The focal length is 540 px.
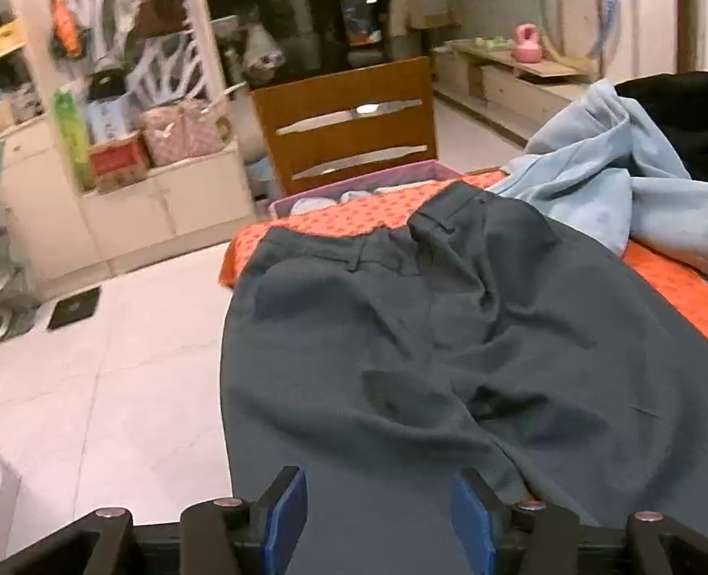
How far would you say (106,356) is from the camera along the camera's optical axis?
6.681 feet

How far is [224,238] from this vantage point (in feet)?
8.80

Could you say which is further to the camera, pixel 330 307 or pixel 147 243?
pixel 147 243

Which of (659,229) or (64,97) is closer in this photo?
(659,229)

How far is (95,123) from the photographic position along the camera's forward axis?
7.739 feet

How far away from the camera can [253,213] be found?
2673 millimetres

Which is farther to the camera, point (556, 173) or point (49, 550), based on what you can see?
point (556, 173)

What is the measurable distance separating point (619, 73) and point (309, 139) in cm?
258.9

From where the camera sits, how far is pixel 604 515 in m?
0.32

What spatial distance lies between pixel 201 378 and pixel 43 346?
1.02m

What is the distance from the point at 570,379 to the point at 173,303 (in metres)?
2.08

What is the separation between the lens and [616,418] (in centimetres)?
38.4

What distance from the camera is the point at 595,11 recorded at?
2.86 meters

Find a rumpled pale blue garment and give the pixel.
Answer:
[631,190]

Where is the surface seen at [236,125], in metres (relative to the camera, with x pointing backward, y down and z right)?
(-2.755, -0.874, -0.629)

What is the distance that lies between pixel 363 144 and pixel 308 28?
4.49 m

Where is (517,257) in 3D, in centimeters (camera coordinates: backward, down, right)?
(-55.6, -3.5, 17.3)

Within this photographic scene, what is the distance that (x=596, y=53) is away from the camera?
301.9cm
